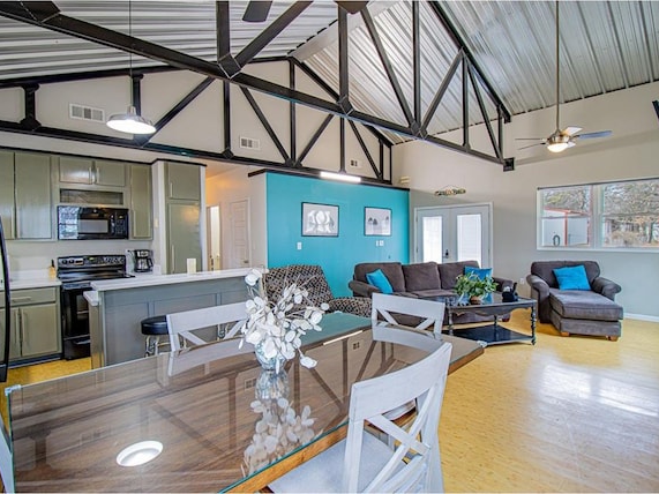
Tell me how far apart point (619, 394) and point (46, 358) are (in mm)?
5631

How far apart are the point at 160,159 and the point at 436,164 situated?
547 cm

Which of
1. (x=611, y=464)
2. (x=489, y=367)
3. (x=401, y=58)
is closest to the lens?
(x=611, y=464)

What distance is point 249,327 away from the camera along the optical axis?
148 centimetres

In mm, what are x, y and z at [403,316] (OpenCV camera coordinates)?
(972, 920, 4696)

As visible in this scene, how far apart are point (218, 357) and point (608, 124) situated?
6.80 m

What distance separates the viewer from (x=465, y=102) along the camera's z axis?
5.81 metres

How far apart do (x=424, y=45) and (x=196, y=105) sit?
362 cm

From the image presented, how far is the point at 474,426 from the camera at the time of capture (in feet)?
8.14

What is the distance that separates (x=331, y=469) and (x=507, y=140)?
23.1 feet

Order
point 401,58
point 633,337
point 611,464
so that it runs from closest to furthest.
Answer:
point 611,464
point 633,337
point 401,58

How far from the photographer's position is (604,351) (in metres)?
4.06

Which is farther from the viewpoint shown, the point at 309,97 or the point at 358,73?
the point at 358,73

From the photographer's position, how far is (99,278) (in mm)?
4454

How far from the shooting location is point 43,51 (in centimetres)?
323

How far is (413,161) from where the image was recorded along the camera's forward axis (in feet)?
26.6

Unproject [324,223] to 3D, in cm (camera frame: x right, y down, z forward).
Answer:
(-9, -44, 668)

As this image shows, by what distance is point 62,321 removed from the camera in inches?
157

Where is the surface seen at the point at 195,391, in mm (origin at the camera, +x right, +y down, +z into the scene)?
(-515, 557, 1366)

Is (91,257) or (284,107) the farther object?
(284,107)

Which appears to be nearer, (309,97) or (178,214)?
(309,97)

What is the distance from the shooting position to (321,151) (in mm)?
6929

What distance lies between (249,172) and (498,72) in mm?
4450
